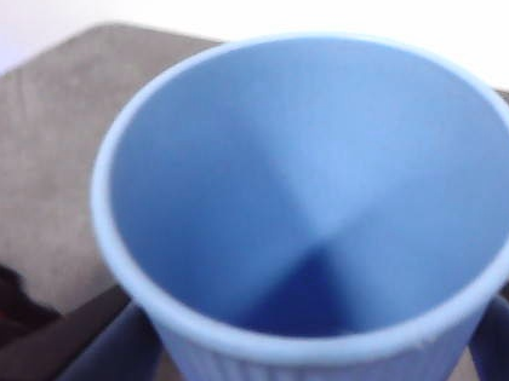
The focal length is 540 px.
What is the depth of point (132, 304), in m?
0.11
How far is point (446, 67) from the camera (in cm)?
10.5
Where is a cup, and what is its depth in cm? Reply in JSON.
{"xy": [316, 200], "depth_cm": 14.3}
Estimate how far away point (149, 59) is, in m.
0.89
